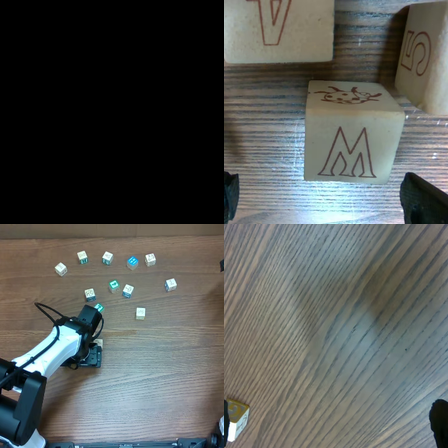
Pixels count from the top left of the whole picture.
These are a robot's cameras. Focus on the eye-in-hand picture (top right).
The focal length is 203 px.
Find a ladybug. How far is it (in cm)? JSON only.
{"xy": [345, 96], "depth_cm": 7.2}
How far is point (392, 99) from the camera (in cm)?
7.1
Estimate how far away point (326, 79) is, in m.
0.088
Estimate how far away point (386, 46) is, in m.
0.080
